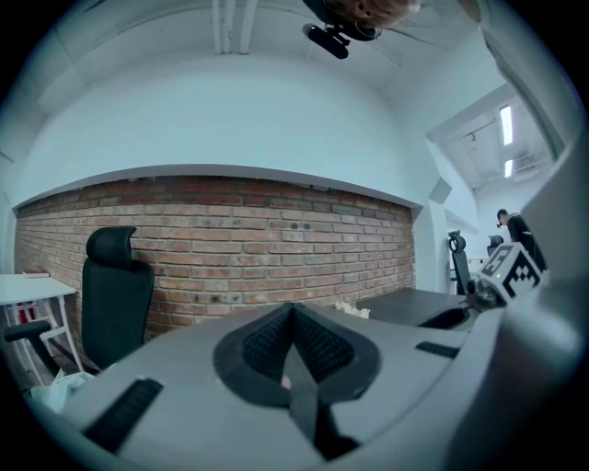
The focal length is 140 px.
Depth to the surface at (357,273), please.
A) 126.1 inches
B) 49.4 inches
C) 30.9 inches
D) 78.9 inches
C
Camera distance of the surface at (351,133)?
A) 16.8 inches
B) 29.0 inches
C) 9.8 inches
B
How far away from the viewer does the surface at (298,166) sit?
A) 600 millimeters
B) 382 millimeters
A
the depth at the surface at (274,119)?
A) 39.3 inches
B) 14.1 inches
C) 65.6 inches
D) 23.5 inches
D
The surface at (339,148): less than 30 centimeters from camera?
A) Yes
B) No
B
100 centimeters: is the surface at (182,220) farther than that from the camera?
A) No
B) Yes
A
